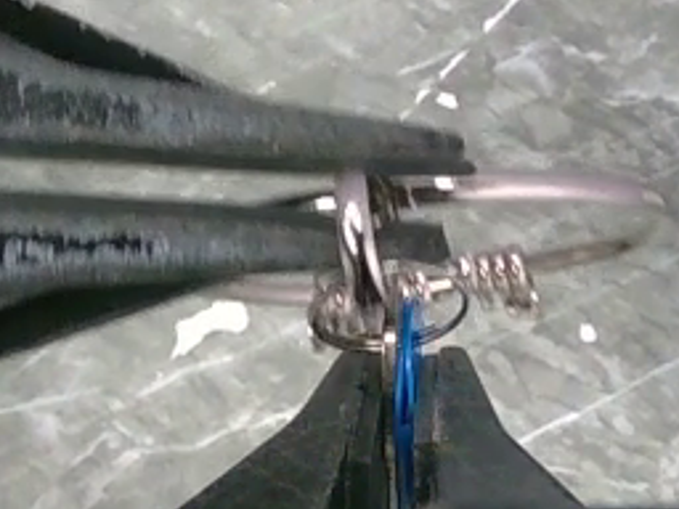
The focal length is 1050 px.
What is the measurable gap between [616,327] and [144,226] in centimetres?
34.1

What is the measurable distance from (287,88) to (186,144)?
13.05 inches

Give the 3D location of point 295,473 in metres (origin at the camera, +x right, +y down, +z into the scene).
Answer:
(-0.004, 0.020, 0.097)

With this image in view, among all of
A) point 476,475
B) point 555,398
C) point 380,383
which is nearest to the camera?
point 476,475

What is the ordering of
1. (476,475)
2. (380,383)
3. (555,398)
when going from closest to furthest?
(476,475) → (380,383) → (555,398)

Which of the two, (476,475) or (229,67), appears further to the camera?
(229,67)

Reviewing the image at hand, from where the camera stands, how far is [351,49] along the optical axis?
436 mm

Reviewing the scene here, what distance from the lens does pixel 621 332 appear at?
1.379 ft

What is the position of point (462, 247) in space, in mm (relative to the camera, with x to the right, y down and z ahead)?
(51, -3, 426)

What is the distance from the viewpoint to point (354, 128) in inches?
4.51

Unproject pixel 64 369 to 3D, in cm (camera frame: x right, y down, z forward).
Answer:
(-10.8, 4.6, 43.0)

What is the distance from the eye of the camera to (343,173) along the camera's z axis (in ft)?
0.379

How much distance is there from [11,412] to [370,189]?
346 millimetres

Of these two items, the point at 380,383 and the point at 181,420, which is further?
the point at 181,420

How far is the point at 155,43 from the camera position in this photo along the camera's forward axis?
0.440m

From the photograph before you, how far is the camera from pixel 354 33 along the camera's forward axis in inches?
17.17

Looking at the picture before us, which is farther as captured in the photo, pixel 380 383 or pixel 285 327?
pixel 285 327

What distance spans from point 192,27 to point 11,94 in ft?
1.137

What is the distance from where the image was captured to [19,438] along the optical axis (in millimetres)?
428

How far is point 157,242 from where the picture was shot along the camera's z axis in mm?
108

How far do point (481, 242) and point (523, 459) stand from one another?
0.332 m

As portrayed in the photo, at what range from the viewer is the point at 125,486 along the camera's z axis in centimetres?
42.5

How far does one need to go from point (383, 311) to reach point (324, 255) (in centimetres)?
1.6
